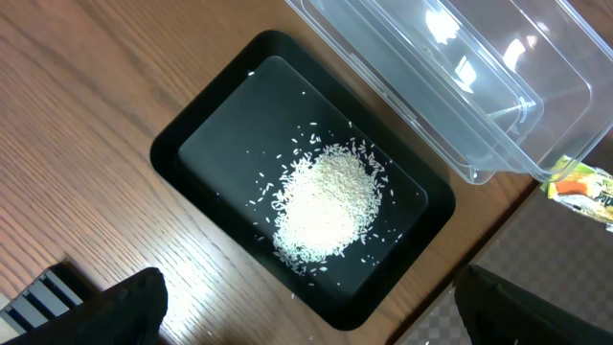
Q: If an object sitting exactly at the photo's centre swapped places with the snack wrapper, which way would the snack wrapper move, right or left?
A: left
Q: Is the horizontal gap from the snack wrapper to the left edge bigger than half the image width?
A: yes
